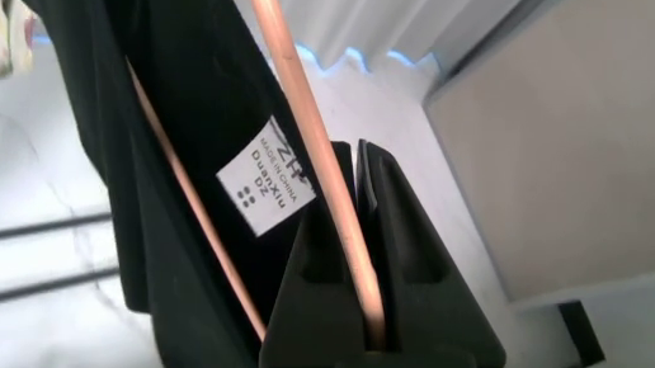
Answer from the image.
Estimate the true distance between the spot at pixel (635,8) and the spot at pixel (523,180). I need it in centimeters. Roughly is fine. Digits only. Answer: 55
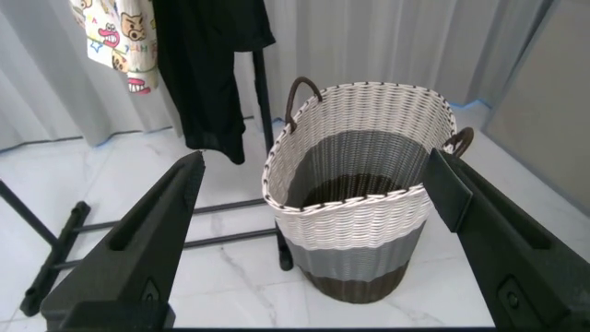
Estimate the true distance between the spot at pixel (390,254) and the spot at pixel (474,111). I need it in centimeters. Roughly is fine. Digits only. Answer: 123
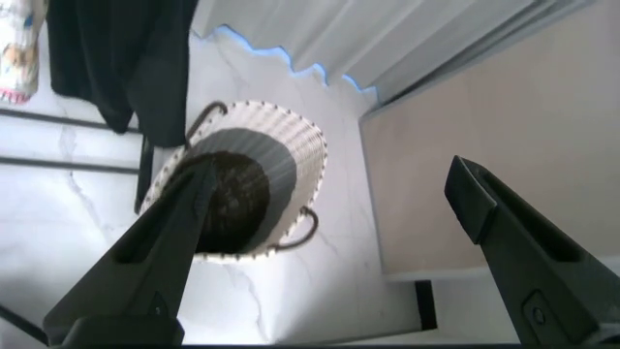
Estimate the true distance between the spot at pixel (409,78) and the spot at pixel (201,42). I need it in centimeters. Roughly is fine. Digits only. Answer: 101
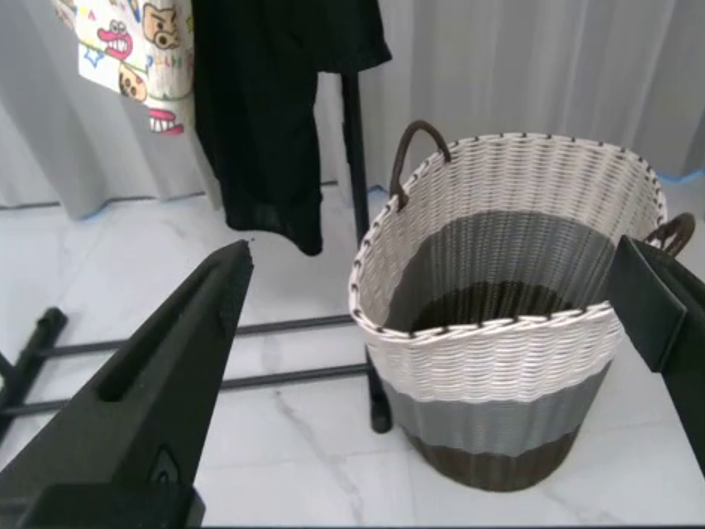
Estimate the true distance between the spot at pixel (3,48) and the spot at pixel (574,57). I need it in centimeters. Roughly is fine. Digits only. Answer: 140
